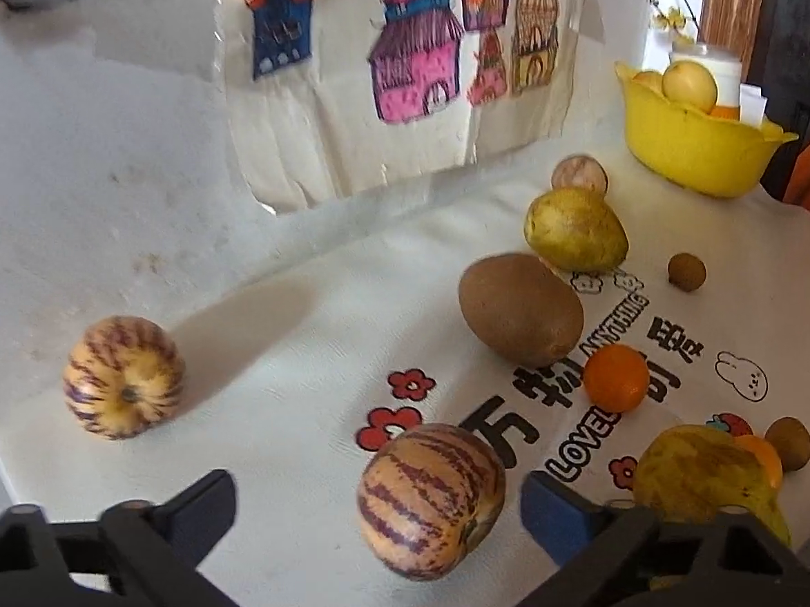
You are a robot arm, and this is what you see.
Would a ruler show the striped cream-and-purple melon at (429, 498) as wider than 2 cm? yes
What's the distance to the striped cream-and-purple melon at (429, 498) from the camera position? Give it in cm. 14.7 cm or so.
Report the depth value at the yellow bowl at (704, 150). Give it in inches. I'd estimate 15.6 in.
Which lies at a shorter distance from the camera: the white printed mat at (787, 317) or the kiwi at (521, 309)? The kiwi.
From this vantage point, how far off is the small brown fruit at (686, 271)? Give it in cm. Estimated at 30.8 cm.
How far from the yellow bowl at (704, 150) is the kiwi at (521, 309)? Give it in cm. Just about 35.5 cm.
